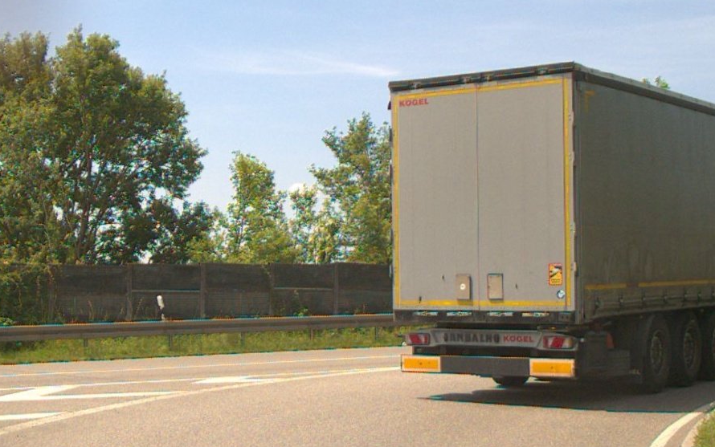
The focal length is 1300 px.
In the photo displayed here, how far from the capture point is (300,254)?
33.8 m

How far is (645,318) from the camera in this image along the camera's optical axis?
17.6 metres

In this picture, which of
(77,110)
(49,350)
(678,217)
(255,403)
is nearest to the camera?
(255,403)

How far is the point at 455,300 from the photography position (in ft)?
53.3

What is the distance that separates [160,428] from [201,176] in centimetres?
2896

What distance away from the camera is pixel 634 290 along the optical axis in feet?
55.9

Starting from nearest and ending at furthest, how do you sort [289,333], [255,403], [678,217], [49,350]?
[255,403]
[678,217]
[49,350]
[289,333]

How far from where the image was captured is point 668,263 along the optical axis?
18283 mm

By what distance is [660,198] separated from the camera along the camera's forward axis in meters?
18.3

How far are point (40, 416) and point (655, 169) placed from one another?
28.6 ft

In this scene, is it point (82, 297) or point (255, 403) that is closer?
point (255, 403)

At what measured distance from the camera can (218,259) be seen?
38.8 m

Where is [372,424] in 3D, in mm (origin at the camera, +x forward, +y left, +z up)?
(13808, -157, -2040)

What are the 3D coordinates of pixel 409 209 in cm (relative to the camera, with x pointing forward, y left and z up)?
(1657, -65, 16)

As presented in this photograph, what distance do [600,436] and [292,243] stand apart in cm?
2482

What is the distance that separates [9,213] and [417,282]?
89.2 ft

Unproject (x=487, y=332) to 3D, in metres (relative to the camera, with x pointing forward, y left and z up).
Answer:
(16.17, -1.59, -1.29)

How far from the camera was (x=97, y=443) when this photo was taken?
11.9m

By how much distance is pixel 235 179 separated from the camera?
38041 millimetres

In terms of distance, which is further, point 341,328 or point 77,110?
point 77,110

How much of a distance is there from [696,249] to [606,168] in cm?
374

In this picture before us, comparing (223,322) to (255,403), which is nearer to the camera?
(255,403)

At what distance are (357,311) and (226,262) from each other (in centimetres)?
369
